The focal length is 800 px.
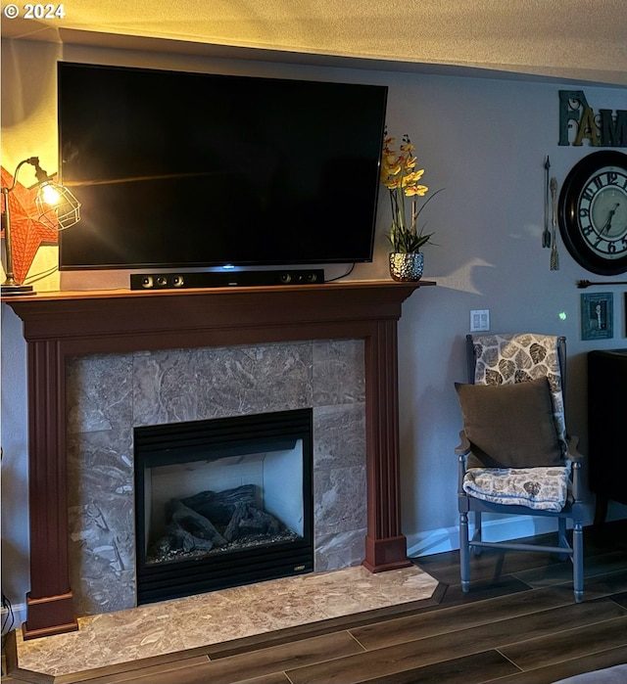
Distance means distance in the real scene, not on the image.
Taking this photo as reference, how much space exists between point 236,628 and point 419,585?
853 millimetres

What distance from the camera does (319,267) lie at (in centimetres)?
357

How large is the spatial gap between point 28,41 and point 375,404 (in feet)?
6.72

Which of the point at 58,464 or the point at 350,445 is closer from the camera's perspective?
the point at 58,464

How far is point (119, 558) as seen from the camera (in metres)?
3.25

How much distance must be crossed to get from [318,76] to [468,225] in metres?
1.01

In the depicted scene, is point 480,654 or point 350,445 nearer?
point 480,654

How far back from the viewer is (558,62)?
371cm

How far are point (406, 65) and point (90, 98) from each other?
1.37m

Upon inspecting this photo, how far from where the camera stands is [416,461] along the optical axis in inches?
151

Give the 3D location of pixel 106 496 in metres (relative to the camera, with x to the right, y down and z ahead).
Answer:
(-0.83, 0.62, 3.21)

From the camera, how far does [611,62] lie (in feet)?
12.5

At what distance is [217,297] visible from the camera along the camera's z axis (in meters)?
3.21

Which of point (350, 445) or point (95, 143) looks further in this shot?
point (350, 445)

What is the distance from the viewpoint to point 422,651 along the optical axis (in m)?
2.93

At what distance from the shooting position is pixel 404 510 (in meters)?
3.83

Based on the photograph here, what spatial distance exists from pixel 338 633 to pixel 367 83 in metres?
2.34

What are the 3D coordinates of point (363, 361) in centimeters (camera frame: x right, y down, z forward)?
(23, 9, 364)

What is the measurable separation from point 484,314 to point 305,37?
5.19 ft

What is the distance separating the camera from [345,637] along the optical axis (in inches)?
119

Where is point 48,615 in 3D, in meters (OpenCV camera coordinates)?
(-1.02, 1.05, 3.06)
